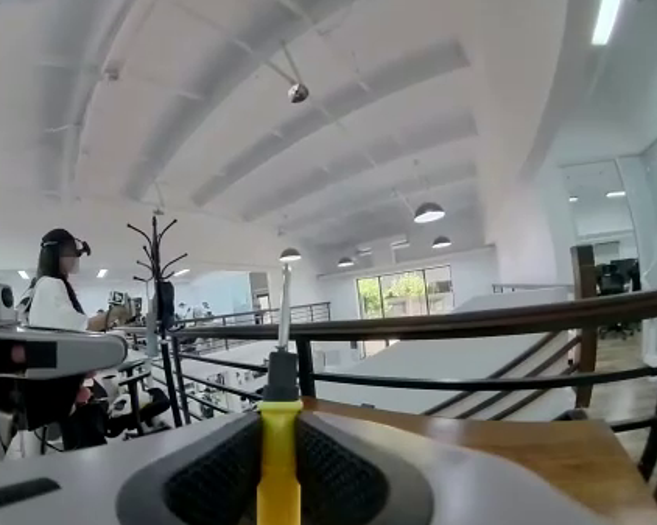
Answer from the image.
The dark railing seen at x=478, y=321 appears at a camera distance of 0.7 meters.
The distance from the camera to the spot at x=249, y=148 comes out to 4.0 meters.
Of the spot at x=201, y=214 and the spot at x=192, y=165, the one with the larger depth is the spot at x=201, y=214.
From where the picture was taken, the spot at x=175, y=190 is about 4.6 meters away.
The range from the camera to the spot at x=252, y=197 is 5.6 meters.
The spot at x=234, y=332 is at a depth of 1.2 meters.
